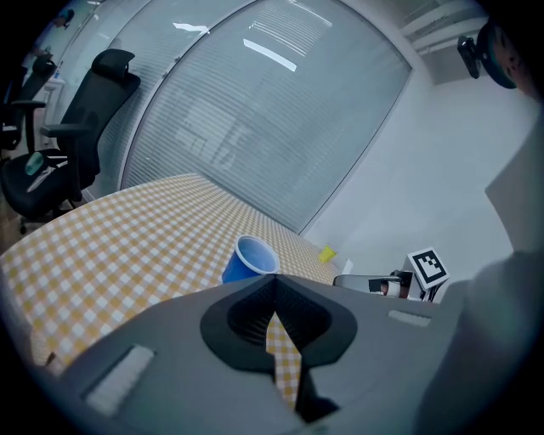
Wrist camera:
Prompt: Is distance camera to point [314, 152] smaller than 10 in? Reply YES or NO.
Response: NO

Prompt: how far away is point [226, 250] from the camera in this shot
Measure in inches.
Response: about 9.8 in

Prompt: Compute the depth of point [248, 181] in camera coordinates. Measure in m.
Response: about 0.582 m

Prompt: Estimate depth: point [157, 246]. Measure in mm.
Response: about 149 mm

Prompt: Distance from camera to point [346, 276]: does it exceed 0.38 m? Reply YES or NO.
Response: NO

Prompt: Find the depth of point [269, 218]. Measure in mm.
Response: about 657 mm

